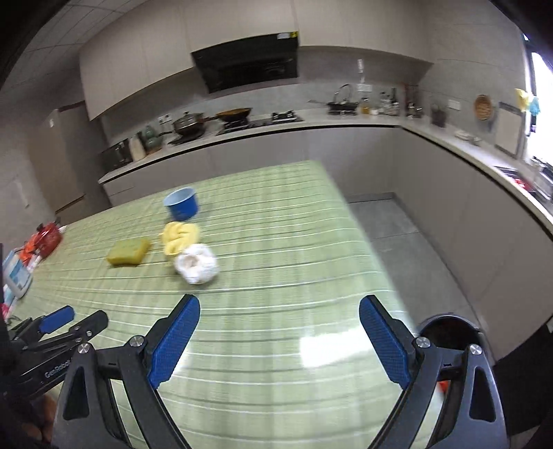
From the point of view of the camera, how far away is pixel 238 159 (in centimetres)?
162.4

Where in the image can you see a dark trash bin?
(449, 327)

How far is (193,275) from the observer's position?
280mm

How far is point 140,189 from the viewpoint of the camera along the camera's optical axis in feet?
5.64

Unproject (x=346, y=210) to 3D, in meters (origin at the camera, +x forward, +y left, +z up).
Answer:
(0.400, -0.134, 0.054)

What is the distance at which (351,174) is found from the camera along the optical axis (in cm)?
175.8

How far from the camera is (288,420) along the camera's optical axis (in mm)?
149

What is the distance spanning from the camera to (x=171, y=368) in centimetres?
6.7

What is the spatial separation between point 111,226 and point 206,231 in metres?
0.40

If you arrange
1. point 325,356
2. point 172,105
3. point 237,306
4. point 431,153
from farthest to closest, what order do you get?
point 172,105 → point 431,153 → point 237,306 → point 325,356

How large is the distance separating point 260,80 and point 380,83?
4.122ft

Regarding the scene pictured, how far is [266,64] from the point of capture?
1462 millimetres

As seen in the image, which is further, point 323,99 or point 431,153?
point 323,99

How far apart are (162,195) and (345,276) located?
605 mm

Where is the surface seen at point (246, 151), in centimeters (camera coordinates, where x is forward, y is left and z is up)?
(158.8, 25.9, 69.3)

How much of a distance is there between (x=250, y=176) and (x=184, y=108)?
1.87 m

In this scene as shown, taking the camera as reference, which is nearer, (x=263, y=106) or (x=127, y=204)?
(x=127, y=204)

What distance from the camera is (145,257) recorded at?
0.38 meters
